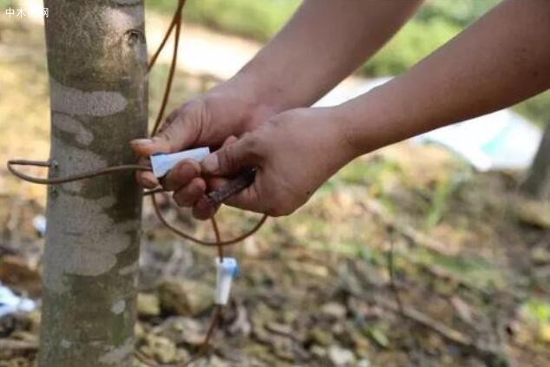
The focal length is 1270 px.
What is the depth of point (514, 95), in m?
1.01
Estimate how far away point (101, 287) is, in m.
1.13
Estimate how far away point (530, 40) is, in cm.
98.6
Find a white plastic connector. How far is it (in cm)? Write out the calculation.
Pixel: (174, 158)
Edges: (151, 165), (209, 149)
Size in pixels = √((209 - 151)² + (165 - 149)²) = 60 px
Real size ≈ 5.0 cm
Depth = focal length · real size / size in pixels = 1270 · 5.0 / 60 = 105.8 cm
